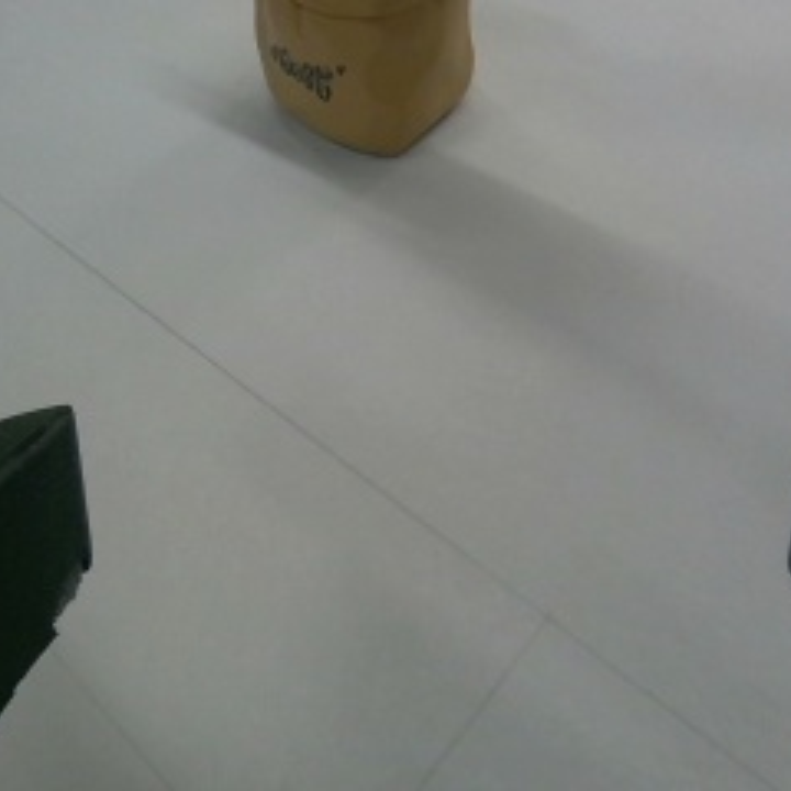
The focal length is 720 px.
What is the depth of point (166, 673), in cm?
18.9
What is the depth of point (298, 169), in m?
0.283
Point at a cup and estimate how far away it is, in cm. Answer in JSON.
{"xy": [364, 64], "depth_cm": 24.4}
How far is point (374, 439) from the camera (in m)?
0.218
